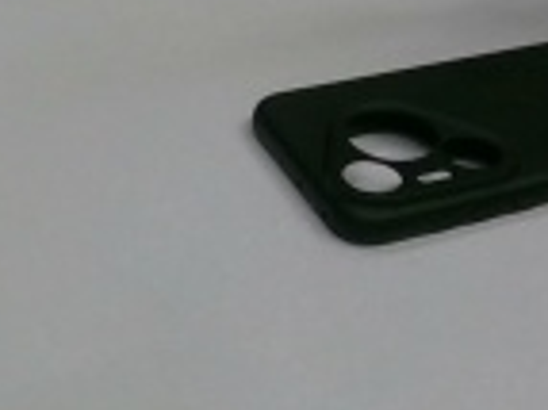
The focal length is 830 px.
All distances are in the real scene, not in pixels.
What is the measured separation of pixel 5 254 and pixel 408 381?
0.382 feet

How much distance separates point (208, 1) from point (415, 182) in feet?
0.53

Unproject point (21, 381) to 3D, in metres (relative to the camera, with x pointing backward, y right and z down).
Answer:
(-0.200, -0.063, 0.044)

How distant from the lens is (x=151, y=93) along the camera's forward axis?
0.31 metres

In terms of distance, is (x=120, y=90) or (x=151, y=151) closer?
(x=151, y=151)

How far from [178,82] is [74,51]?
0.165ft

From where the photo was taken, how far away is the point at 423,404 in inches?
8.06

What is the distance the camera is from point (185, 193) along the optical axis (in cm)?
26.3

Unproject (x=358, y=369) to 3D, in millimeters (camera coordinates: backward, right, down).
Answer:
(-212, 20, 41)

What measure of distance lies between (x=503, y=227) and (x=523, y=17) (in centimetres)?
15.2

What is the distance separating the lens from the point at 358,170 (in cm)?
26.4

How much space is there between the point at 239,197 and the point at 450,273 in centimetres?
6.7

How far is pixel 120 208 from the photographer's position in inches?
10.03

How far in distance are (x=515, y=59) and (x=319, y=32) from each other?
79 millimetres

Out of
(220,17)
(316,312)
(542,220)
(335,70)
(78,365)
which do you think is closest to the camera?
(78,365)

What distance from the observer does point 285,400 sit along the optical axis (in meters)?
0.20

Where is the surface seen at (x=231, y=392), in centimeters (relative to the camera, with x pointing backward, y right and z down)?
(-20.2, -1.1, 4.5)

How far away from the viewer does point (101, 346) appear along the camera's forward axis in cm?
21.0

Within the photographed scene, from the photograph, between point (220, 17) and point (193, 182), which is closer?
point (193, 182)

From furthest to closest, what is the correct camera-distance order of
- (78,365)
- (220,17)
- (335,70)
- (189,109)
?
(220,17) → (335,70) → (189,109) → (78,365)

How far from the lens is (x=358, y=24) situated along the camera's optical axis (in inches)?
14.30

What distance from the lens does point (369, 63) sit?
1.106ft
